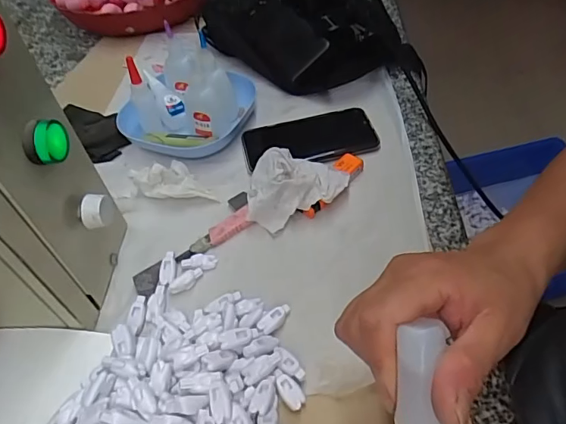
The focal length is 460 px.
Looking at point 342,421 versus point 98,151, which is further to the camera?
point 98,151

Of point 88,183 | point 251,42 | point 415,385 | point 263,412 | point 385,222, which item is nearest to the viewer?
point 415,385

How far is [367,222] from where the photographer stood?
1.343 ft

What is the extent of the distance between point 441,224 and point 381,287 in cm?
20.0

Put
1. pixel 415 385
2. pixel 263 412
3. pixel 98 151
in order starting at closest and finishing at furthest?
1. pixel 415 385
2. pixel 263 412
3. pixel 98 151

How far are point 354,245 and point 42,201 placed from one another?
23.7cm

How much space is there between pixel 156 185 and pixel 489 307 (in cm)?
32.0

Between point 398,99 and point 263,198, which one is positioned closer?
point 263,198

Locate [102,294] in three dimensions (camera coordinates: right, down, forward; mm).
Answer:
(-145, 66, 389)

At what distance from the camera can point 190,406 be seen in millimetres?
296

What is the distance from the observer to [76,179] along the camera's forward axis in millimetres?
350

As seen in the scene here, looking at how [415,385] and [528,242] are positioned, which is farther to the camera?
[528,242]

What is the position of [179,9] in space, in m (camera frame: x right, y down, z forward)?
(-0.151, -0.296, 0.661)

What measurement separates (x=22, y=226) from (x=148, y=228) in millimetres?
158

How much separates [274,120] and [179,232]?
16.2 centimetres

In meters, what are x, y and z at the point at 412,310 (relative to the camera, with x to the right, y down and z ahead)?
(0.060, 0.045, 0.211)

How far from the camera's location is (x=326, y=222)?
0.416 metres

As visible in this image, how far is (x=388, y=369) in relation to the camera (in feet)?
0.691

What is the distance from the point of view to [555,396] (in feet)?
1.057

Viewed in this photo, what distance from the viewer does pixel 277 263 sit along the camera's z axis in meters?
0.392

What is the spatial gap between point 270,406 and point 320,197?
0.590 feet

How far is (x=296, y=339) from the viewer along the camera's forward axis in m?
0.353

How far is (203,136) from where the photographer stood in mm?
492
